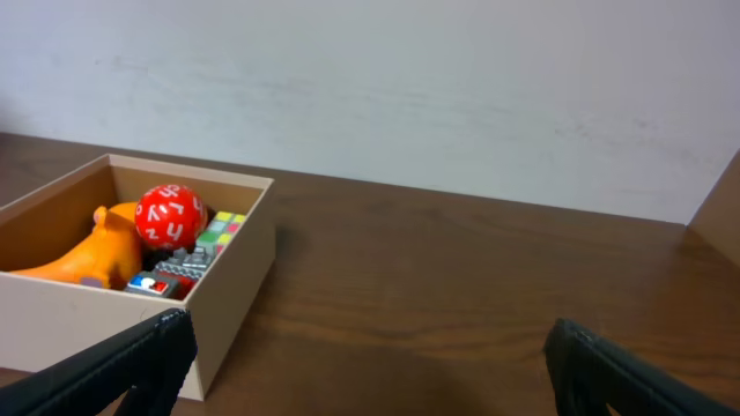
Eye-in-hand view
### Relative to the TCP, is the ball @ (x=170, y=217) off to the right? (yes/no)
No.

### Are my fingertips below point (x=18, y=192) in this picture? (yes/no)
Yes.

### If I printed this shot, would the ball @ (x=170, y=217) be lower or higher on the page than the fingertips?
Higher.

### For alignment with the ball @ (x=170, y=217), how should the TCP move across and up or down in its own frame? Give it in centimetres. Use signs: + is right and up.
(-17.9, -7.9)

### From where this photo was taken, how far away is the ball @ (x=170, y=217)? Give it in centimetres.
33.9

